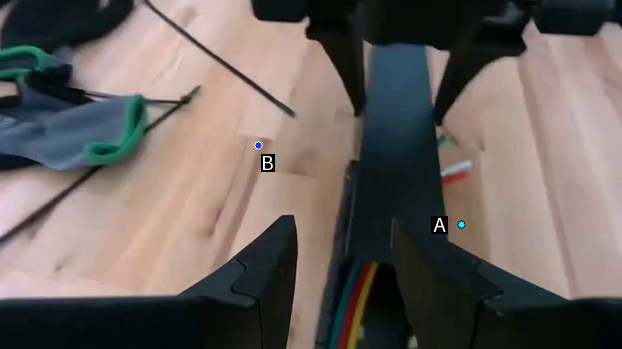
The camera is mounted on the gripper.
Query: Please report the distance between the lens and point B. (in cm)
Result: around 27.6 cm
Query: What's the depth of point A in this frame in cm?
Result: around 23.7 cm
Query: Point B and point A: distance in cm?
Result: around 16.8 cm
